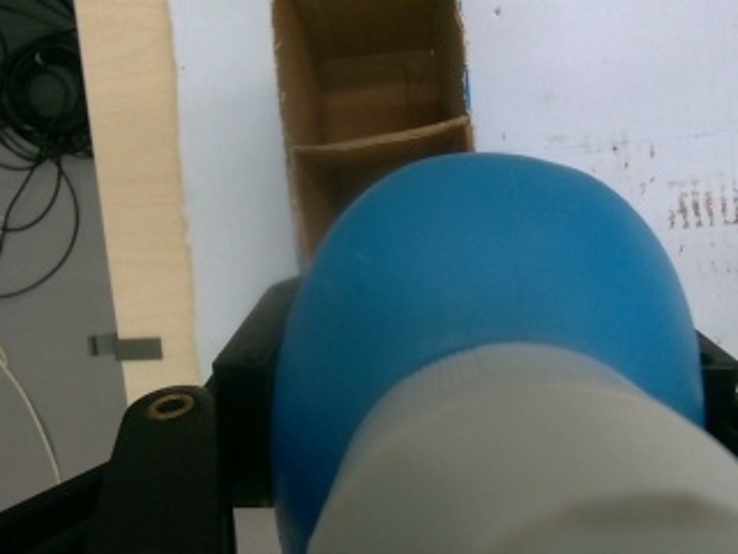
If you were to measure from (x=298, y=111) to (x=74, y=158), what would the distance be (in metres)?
1.036

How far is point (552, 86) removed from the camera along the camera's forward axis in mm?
409

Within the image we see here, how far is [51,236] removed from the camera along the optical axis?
3.824 feet

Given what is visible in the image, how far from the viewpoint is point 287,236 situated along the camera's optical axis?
0.448 meters

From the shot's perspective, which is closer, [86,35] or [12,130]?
[86,35]

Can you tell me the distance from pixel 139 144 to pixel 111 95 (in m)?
0.049

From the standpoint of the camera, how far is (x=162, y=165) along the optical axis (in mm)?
461

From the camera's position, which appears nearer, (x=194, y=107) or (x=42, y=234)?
(x=194, y=107)

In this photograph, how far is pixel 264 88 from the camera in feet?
1.440

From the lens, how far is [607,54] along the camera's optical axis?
1.323ft

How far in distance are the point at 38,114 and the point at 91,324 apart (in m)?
0.471

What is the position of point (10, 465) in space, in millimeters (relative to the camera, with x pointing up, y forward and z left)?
(-445, 1234, 845)

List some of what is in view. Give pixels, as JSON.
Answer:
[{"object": "bottle", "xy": [490, 287]}]

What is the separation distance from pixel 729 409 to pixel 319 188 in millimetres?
277

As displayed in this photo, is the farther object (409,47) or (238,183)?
(238,183)

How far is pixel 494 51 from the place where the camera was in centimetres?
41.1

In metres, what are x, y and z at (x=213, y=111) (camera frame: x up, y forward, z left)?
(0.144, 0.446, 0.135)

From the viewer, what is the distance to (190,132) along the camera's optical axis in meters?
0.450
